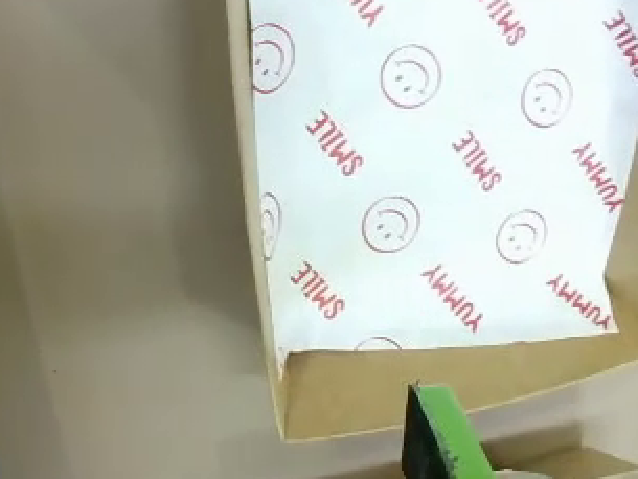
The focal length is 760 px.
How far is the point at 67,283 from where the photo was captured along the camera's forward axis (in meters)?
0.206

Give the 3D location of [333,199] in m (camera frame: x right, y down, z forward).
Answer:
(0.004, -0.011, 0.215)

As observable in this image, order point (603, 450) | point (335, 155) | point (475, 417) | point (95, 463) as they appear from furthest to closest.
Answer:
point (603, 450) > point (475, 417) > point (95, 463) > point (335, 155)

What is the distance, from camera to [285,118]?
0.661ft

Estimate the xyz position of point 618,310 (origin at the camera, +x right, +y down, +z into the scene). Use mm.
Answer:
(102, 25, 245)

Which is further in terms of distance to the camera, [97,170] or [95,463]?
[95,463]

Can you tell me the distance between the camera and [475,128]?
0.217m

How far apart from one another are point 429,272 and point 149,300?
8.5 cm

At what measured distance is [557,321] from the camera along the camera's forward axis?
0.244m

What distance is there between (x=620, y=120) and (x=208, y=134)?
0.129 metres

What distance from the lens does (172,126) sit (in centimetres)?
19.7

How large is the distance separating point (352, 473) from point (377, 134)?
11.9 cm

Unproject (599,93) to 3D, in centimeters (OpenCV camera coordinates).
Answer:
(8.8, -4.3, 22.2)

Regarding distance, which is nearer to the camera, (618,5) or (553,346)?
(618,5)

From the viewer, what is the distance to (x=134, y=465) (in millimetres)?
235

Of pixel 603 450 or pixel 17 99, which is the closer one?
pixel 17 99

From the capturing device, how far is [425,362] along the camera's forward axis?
232 mm

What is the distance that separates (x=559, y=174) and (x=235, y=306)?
0.354ft

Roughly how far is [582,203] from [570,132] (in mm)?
25

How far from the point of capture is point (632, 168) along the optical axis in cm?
23.4

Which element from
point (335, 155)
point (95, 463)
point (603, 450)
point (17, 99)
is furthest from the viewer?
point (603, 450)

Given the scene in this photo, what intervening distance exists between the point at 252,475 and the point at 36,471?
7.1 cm

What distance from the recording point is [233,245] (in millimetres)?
214
